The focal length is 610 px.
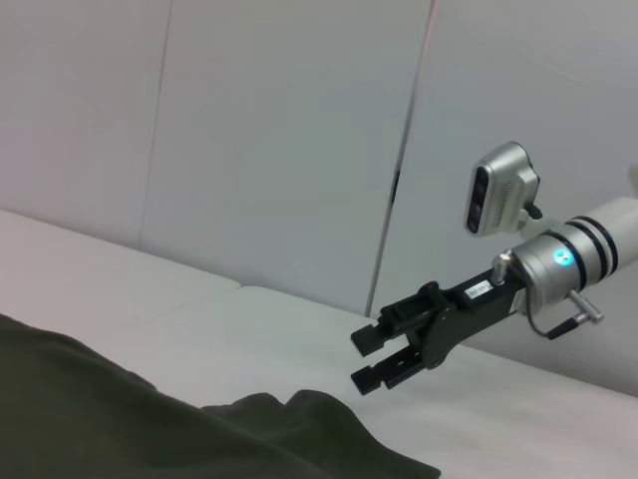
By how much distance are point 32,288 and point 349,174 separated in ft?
1.39

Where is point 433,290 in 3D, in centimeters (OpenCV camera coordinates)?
(9.7, 3.8, 49.1)

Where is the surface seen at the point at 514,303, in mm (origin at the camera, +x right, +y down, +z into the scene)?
(171, 51, 517)

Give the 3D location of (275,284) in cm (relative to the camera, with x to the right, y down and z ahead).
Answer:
(-5.5, 6.1, 89.9)

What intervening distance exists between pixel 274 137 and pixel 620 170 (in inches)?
17.67

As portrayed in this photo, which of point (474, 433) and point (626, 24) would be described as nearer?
point (474, 433)

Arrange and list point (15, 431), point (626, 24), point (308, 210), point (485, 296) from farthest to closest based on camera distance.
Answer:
point (308, 210), point (626, 24), point (485, 296), point (15, 431)

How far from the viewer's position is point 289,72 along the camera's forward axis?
0.85 m

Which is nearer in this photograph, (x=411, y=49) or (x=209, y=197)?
(x=411, y=49)

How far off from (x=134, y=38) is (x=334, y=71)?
1.094ft

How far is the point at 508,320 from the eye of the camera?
788mm

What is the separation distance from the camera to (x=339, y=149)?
84.0cm

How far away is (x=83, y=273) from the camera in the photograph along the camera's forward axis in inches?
31.05

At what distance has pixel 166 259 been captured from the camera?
0.95 meters

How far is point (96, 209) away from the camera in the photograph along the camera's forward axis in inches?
39.53

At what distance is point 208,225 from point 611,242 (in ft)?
1.92

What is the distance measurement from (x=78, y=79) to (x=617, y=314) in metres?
0.86

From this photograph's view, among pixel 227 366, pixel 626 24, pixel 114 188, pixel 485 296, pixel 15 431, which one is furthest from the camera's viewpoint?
pixel 114 188

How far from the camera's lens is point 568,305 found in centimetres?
76.1

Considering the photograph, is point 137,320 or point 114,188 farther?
point 114,188

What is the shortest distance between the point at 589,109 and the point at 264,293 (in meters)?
0.48

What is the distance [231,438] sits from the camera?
40.0 centimetres

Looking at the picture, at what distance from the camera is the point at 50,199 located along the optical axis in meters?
1.03
